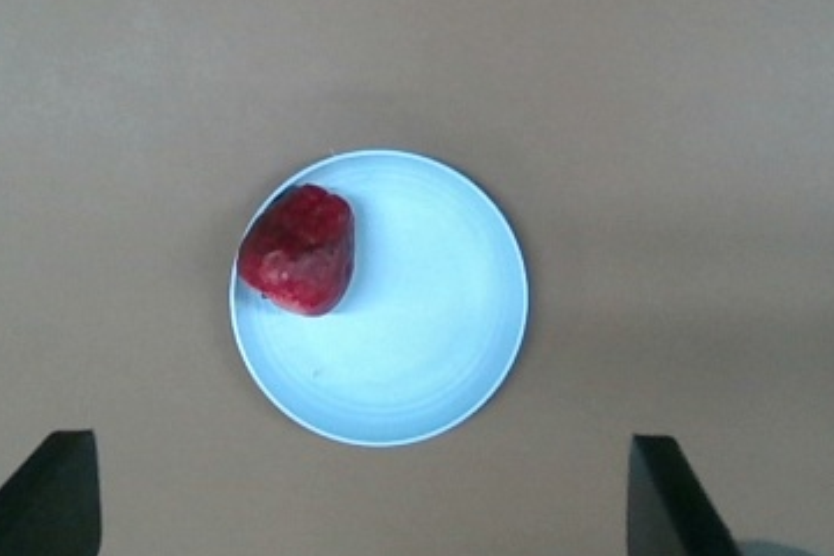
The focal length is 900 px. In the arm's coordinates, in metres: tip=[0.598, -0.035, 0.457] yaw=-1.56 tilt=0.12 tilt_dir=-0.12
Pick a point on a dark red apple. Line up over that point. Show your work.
Dark red apple: pixel (297, 255)
Spot straight below the gripper: (396, 261)
Gap right in the image ≈ -0.058 m
Gap up in the image ≈ 0.011 m
Image right, in the arm's axes = (cos(yaw), sin(yaw)) = (cos(-1.56), sin(-1.56)) = (0.011, -1.000)
Image up, in the arm's axes = (-sin(yaw), cos(yaw)) = (1.000, 0.011)
Move = gap right * image right + gap up * image up = -0.058 * (0.011, -1.000) + 0.011 * (1.000, 0.011) = (0.010, 0.058) m
Target = tip + move = (0.598, -0.035) + (0.010, 0.058) = (0.608, 0.023) m
Distance to move = sqrt(0.010^2 + 0.058^2) = 0.059 m
Lined up before moving (within 0.02 m)? 0.059 >= 0.02, so no
